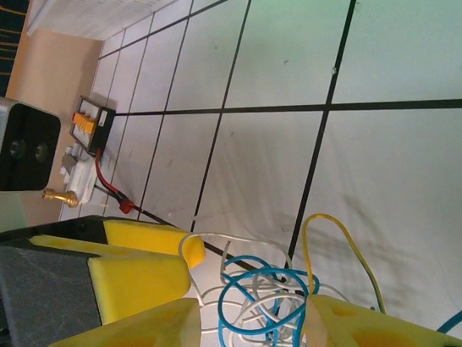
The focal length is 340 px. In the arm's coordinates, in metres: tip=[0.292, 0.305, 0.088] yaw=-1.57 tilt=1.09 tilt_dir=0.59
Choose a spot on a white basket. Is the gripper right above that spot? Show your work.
White basket: pixel (95, 11)
Going straight down, the gripper lands at: (382, 312)
Error right in the image ≈ -0.253 m
Error up in the image ≈ 0.334 m
Image right, in the arm's axes = (cos(yaw), sin(yaw)) = (cos(-1.57), sin(-1.57)) = (0.001, -1.000)
Image up, in the arm's axes = (-sin(yaw), cos(yaw)) = (1.000, 0.001)
Move = error right * image right + error up * image up = -0.253 * (0.001, -1.000) + 0.334 * (1.000, 0.001) = (0.334, 0.253) m
Target = tip + move = (0.292, 0.305) + (0.334, 0.253) = (0.626, 0.558) m
Length of the move = sqrt(0.334^2 + 0.253^2) = 0.419 m
Lined up (within 0.02 m)? 0.419 >= 0.02, so no
